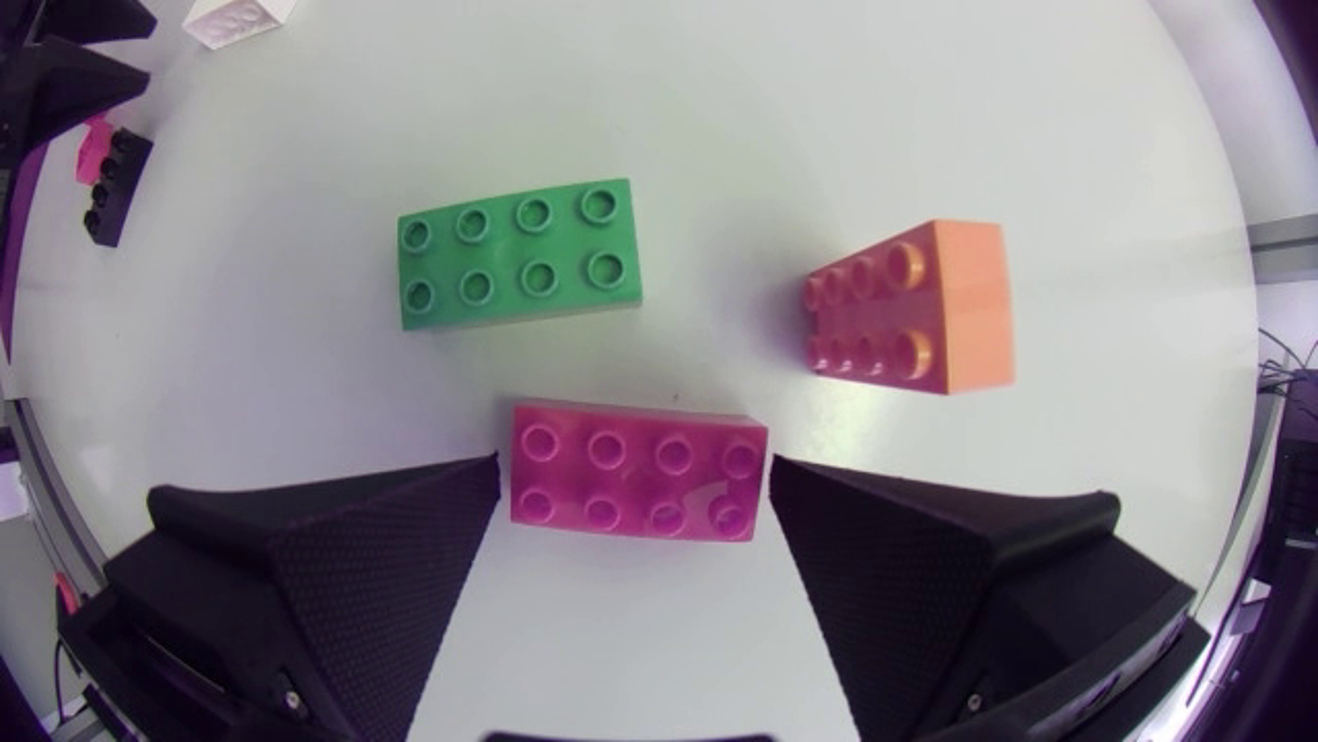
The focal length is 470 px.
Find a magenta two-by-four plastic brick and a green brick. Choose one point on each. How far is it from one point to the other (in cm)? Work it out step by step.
Magenta two-by-four plastic brick: at (625, 470), depth ≈ 11.0 cm
Green brick: at (524, 256), depth ≈ 11.1 cm
Offset across the image ≈ 5.7 cm
Depth offset = 11.1 - 11.0 = 0.1 cm
Distance = √(offset across the image² + depth offset²) = √(5.7² + 0.1²) = 5.7 cm
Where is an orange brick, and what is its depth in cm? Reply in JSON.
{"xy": [909, 306], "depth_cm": 7.8}
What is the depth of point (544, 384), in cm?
13.0
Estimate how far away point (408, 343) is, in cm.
13.0
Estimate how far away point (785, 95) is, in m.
0.132
